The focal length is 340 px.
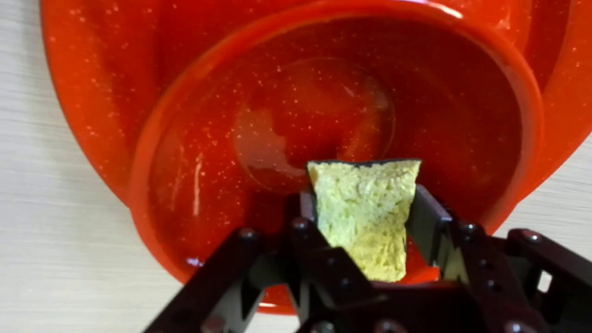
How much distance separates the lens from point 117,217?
0.201 meters

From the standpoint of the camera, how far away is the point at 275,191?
0.192 m

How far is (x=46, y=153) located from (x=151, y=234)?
0.075m

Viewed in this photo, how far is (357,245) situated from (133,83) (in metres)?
0.122

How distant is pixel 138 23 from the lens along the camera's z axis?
13.5 cm

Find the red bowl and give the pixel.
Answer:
(455, 120)

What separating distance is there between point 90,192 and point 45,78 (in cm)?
6.6

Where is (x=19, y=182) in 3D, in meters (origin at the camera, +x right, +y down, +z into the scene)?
(-0.144, 0.008, 0.177)

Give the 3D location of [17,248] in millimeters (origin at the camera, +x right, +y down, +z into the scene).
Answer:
(-167, 50, 204)

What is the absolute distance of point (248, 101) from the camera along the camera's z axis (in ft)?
0.539

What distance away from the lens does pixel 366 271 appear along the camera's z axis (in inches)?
6.19

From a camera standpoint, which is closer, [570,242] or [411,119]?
[411,119]

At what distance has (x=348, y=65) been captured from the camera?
16.1 cm

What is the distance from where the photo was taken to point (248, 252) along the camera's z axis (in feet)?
0.356

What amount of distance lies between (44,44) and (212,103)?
65 mm

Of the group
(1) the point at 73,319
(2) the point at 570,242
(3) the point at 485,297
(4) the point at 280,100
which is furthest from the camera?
(2) the point at 570,242

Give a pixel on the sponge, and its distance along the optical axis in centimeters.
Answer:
(363, 222), 15.4 centimeters

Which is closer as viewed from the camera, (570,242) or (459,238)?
(459,238)

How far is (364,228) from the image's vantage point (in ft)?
0.507
